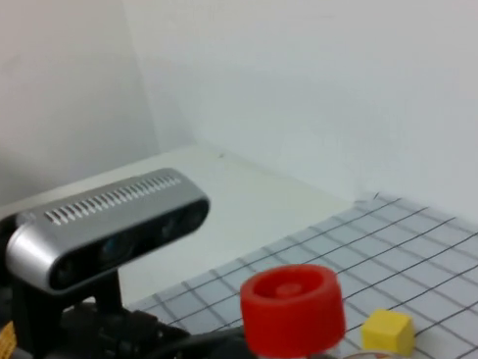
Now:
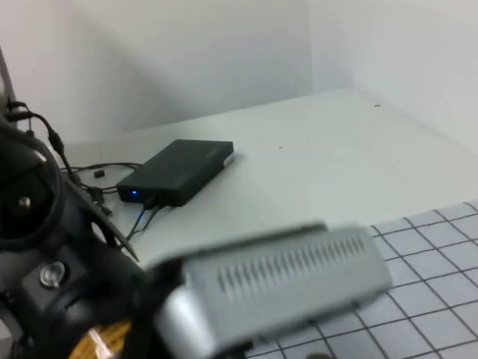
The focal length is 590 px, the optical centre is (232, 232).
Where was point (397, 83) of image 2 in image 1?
[235, 134]
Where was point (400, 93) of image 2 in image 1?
[239, 142]
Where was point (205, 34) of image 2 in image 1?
[49, 110]
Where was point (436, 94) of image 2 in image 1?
[269, 139]
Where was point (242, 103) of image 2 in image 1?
[96, 169]
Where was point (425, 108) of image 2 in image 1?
[262, 152]
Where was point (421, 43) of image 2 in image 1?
[248, 98]
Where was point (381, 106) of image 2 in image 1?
[225, 156]
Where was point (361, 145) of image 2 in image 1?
[214, 192]
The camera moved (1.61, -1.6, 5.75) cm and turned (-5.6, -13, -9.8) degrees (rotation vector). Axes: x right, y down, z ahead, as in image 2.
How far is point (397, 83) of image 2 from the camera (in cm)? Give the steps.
Match in image 1: (235, 134)
Lens distortion: small
With the camera's turn undone = (235, 134) rotated by (5.6, 13, 9.8) degrees = (395, 83)
Shift in x = 395 - 397 = -2 px, too small to triangulate
Depth by eye ~ 95.6 cm
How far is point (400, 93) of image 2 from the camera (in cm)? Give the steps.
Match in image 1: (239, 142)
Lens distortion: small
With the camera's turn undone = (239, 142) rotated by (5.6, 13, 9.8) degrees = (398, 93)
Shift in x = 398 - 400 = -2 px, too small to triangulate
Depth by eye ~ 95.3 cm
